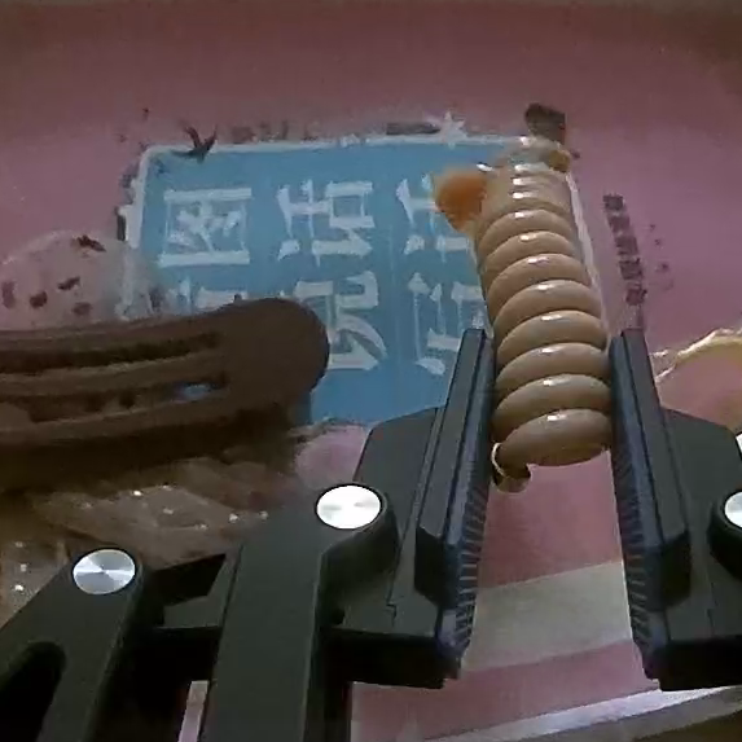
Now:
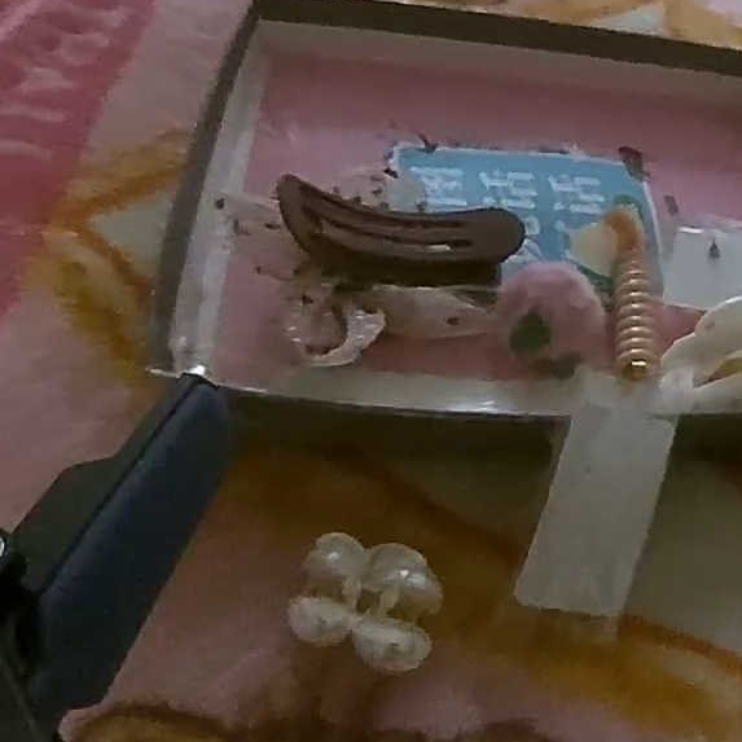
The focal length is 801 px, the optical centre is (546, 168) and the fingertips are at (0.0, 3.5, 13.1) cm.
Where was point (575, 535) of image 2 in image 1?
out of view
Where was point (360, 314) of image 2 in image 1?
[26, 560]
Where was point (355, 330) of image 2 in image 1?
[13, 599]
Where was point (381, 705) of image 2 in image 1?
out of view
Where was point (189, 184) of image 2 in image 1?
out of view
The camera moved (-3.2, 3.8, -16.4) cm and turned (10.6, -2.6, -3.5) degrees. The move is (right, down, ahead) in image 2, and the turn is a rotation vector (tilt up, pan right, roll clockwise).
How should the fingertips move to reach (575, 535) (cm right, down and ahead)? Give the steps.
Match in image 1: out of view, so can't triangulate
Estimated depth: about 23.0 cm
Right of the camera: about 0.9 cm
Down from the camera: about 11.4 cm
Offset = (right, down, depth) - fingertips = (0.9, 11.4, 23.0) - (0.0, 3.5, 13.1) = (0.9, 7.9, 9.9) cm
Is that point where the fingertips would close? no
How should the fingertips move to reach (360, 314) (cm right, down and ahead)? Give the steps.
Match in image 1: (26, 560)
Lens distortion: too large to triangulate
Estimated depth: about 26.4 cm
Right of the camera: about -6.3 cm
Down from the camera: about 5.0 cm
Offset = (right, down, depth) - fingertips = (-6.3, 5.0, 26.4) - (0.0, 3.5, 13.1) = (-6.3, 1.5, 13.3) cm
Is that point where the fingertips would close? no
